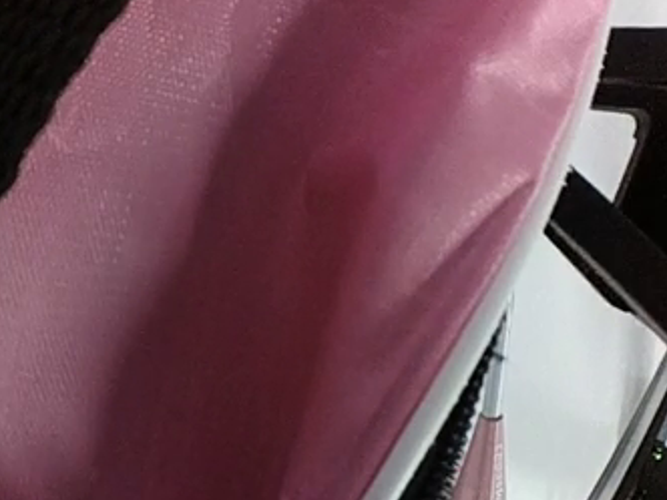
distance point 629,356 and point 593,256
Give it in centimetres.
40.1

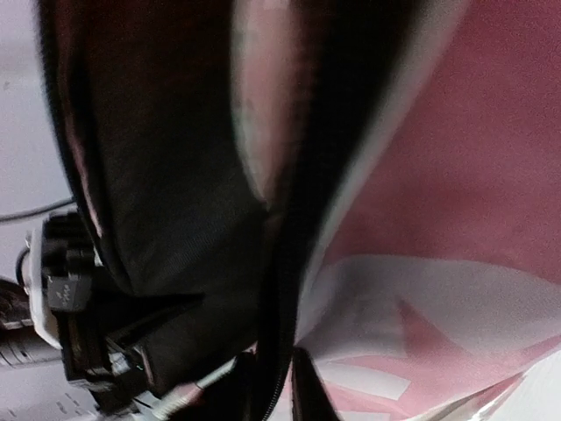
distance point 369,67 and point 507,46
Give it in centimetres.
4.9

